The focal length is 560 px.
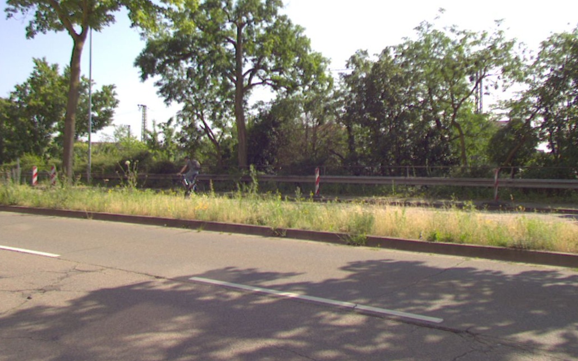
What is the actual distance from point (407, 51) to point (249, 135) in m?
10.3

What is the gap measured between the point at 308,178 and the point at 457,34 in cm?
889

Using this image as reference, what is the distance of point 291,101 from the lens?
32.8m

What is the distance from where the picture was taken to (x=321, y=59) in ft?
92.7

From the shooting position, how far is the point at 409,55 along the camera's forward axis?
921 inches

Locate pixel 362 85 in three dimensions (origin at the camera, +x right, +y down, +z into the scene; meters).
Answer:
(3.34, -4.22, 25.33)

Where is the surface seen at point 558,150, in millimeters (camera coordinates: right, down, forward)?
(11354, -1248, 23921)

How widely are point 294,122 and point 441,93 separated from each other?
28.4 feet

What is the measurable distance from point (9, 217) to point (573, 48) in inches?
764

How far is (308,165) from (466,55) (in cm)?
831

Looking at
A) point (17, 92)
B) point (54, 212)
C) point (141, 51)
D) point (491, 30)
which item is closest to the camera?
point (54, 212)

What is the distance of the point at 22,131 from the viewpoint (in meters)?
42.9

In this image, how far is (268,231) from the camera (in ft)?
32.8

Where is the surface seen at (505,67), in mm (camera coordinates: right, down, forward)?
(9196, -4666, 23783)

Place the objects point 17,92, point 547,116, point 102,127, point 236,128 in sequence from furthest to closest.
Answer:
point 17,92
point 102,127
point 236,128
point 547,116

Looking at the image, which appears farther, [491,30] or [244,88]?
[244,88]

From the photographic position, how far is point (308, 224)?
978 cm

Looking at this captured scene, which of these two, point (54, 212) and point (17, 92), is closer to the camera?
point (54, 212)

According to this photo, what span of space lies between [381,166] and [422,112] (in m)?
4.02

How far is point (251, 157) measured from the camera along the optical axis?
97.2ft

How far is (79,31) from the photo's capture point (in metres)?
16.1

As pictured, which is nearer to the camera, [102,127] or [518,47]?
[518,47]

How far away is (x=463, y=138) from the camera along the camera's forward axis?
27.1 m
